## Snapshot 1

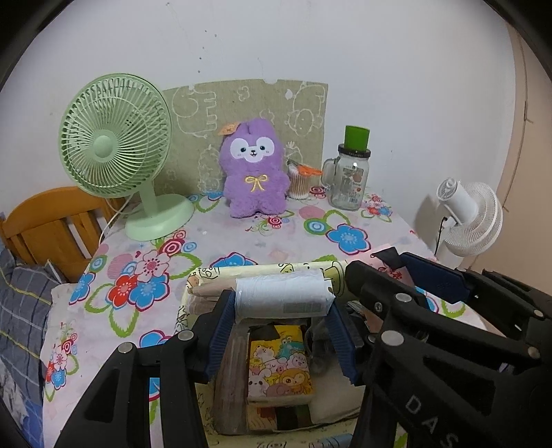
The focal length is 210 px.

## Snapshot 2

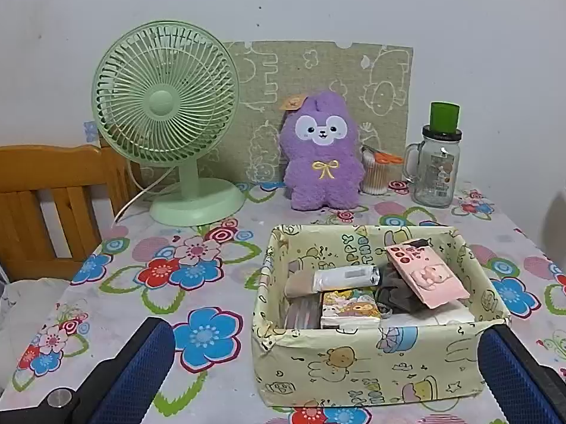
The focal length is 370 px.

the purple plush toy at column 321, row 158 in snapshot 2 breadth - 0.130 m
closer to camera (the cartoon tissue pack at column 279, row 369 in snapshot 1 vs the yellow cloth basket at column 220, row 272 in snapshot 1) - the cartoon tissue pack
